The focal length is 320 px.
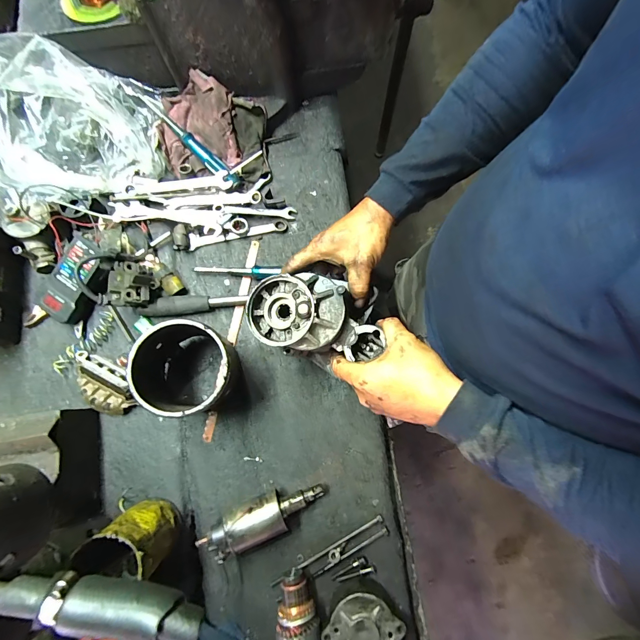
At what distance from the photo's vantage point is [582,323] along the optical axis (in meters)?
0.209

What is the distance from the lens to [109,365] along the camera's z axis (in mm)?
450

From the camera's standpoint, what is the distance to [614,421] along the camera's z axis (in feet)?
0.788

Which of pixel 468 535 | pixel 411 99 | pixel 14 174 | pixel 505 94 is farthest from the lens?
pixel 411 99

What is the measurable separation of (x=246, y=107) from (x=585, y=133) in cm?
46.6

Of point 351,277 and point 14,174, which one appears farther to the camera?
point 14,174

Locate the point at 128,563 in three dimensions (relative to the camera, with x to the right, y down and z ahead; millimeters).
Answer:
(-228, 290, 386)

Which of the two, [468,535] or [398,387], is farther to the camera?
[468,535]

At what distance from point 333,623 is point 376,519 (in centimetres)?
12.2

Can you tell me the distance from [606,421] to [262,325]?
1.068 ft

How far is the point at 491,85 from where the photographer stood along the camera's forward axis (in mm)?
318

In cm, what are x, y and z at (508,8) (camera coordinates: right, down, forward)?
(98.4, -163.1, 169.4)

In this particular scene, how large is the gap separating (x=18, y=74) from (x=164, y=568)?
693 millimetres

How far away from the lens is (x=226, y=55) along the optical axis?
465 mm

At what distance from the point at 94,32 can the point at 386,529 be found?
30.31 inches

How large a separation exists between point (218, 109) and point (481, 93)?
368mm

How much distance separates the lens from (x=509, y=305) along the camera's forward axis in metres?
0.246

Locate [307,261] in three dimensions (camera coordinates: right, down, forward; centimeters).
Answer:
(-1.6, -7.1, 39.9)

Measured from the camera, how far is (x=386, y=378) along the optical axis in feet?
1.059

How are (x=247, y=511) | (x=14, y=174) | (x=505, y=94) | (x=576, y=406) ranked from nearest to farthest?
1. (x=576, y=406)
2. (x=505, y=94)
3. (x=247, y=511)
4. (x=14, y=174)

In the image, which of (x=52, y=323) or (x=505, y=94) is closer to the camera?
(x=505, y=94)

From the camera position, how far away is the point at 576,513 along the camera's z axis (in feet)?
0.863

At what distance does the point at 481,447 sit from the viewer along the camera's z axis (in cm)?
28.3
